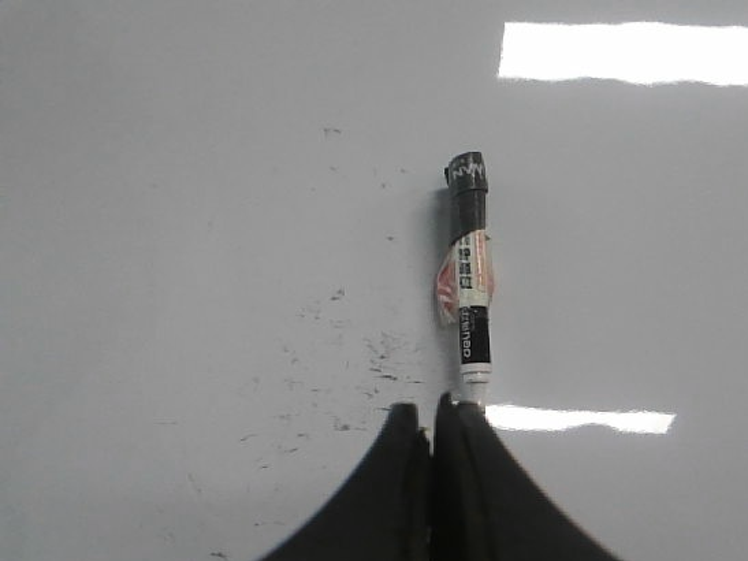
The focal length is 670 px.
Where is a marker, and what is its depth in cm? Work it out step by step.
Location: (466, 272)
Edges: (438, 279), (492, 279)
Span in the image = 492 − 438 = 54 px
Actual span ≈ 2.8 cm
Depth = focal length × actual span ÷ span in the image = 670 × 2.8 ÷ 54 = 34.7 cm
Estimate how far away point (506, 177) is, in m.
0.365
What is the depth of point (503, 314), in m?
0.349
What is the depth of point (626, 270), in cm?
35.6
